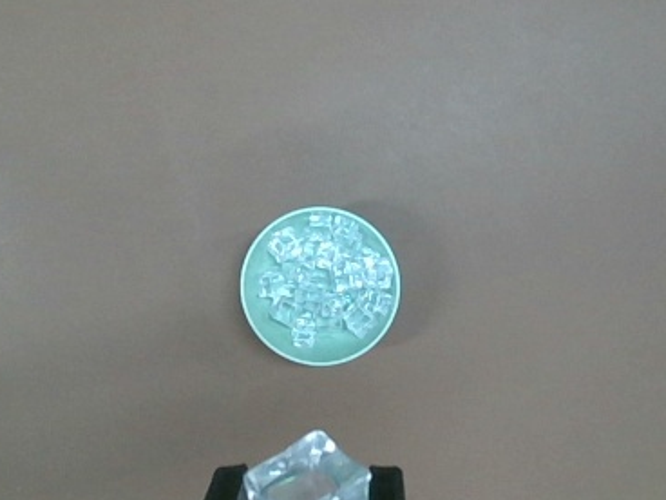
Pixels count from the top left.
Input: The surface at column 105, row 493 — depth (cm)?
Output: 66.6 centimetres
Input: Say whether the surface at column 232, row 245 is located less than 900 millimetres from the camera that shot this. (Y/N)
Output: Y
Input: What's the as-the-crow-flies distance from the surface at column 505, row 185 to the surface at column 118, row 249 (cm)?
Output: 35.8 centimetres
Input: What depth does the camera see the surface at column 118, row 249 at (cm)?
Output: 64.8 centimetres
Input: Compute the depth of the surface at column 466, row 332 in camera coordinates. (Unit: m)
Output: 0.641 metres
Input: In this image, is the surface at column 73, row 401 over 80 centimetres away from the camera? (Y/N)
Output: N
